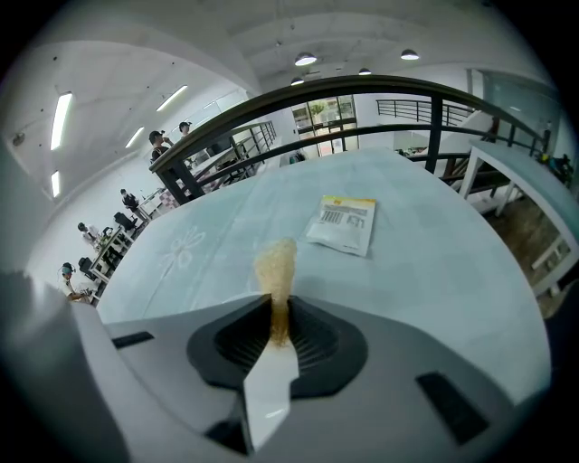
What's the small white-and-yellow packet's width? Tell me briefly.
8.7 cm or so.

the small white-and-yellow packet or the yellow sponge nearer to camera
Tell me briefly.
Going with the yellow sponge.

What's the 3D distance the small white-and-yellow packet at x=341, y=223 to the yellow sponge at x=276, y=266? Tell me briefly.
Best guess: 12.9 cm.

